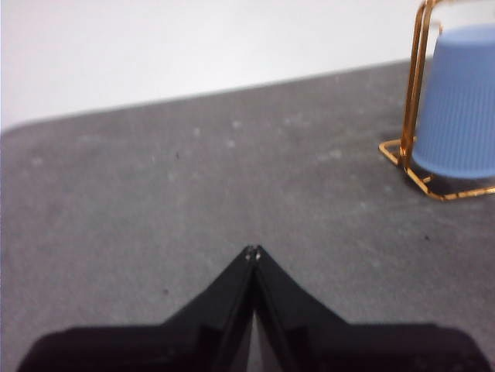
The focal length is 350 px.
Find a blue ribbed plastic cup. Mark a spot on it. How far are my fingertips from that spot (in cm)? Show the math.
Where the fingertips would meet: pixel (253, 257), depth ≈ 13.3 cm
Blue ribbed plastic cup: pixel (454, 146), depth ≈ 28.7 cm
Forward = object depth - fingertip depth = 28.7 - 13.3 = 15.4 cm
Right of the fingertips ≈ 16.4 cm
Down from the fingertips ≈ -5.9 cm
Distance = √(forward² + right² + down²) = √(15.4² + 16.4² + (-5.9)²) = 23.3 cm
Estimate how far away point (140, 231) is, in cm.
34.6
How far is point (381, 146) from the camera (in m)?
0.432
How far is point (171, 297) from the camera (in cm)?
27.1
